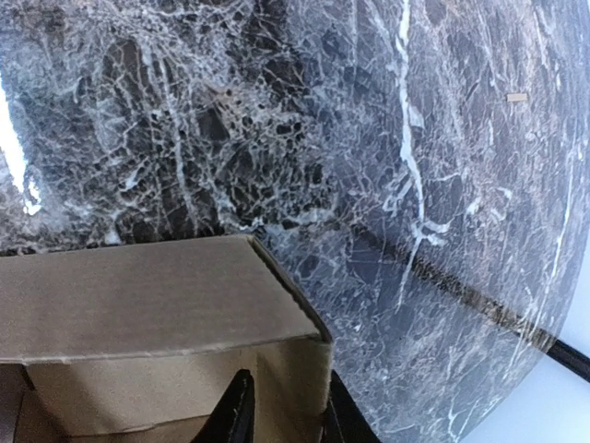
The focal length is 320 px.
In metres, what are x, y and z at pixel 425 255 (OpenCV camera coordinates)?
(0.077, 0.018, 0.162)

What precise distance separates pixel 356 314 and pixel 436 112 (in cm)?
11.0

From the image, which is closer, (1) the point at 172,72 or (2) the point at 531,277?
(1) the point at 172,72

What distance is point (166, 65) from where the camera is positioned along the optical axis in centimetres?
9.1

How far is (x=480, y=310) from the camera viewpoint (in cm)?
21.2

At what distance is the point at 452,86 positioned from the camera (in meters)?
0.137

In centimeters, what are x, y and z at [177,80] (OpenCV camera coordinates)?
(-3.6, -4.7, 9.4)

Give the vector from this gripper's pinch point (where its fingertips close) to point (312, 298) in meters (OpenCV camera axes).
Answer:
(0.012, -0.017, 0.047)

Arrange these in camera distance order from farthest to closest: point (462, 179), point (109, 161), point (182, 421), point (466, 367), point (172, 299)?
point (466, 367), point (462, 179), point (182, 421), point (109, 161), point (172, 299)

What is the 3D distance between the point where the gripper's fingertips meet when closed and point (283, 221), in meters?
0.060

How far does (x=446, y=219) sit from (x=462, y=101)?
0.216ft

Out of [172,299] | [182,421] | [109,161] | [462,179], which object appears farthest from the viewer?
[462,179]

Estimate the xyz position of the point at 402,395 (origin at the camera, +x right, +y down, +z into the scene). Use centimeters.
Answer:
(8.8, 13.1, 20.4)

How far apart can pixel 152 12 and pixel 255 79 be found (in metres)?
0.044

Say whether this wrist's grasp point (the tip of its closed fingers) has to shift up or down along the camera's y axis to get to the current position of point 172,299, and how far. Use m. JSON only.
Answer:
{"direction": "up", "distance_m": 0.033}

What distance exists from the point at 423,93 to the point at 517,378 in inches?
18.26

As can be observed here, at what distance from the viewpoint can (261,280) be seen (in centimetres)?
8.4

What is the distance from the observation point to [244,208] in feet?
0.381

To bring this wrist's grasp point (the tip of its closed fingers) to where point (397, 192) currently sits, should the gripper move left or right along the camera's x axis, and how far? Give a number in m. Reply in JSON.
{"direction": "right", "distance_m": 0.052}

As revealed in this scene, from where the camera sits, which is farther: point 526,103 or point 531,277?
point 531,277

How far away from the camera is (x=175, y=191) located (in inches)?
4.12

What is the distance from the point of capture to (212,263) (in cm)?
9.2

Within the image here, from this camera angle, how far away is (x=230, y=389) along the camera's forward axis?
78 millimetres

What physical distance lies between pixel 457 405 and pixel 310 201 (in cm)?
30.2

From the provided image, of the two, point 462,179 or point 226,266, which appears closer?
point 226,266

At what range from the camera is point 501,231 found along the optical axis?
191mm
